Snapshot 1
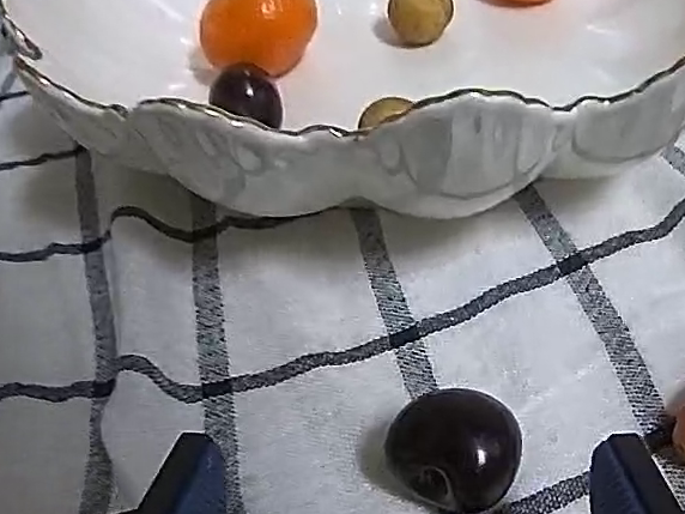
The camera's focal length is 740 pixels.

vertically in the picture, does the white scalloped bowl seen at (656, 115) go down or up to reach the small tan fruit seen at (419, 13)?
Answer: Up.
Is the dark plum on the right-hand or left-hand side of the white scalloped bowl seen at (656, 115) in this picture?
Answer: Left.
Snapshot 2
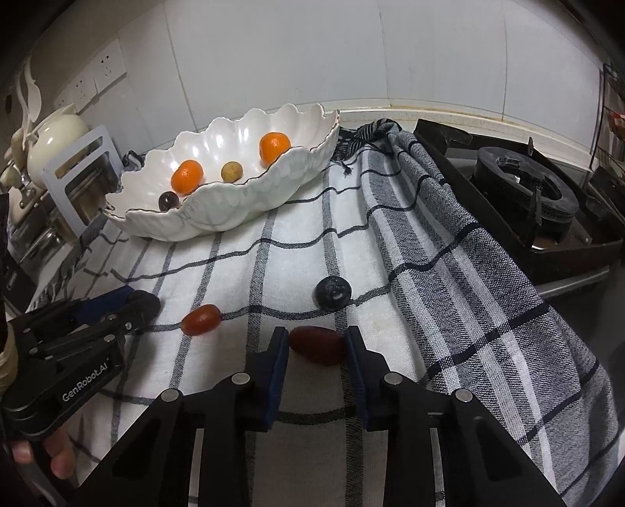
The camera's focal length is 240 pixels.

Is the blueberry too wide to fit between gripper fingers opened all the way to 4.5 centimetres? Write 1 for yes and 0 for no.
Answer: 0
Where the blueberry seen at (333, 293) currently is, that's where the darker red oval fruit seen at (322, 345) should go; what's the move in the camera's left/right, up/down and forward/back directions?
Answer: Right 0.7 centimetres, up 2.4 centimetres and forward 2.4 centimetres.
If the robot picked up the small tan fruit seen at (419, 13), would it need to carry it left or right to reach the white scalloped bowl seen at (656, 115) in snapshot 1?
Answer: Right.
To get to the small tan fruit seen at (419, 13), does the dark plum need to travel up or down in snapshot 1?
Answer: Up.
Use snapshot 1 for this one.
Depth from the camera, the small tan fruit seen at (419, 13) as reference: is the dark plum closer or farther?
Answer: Closer.
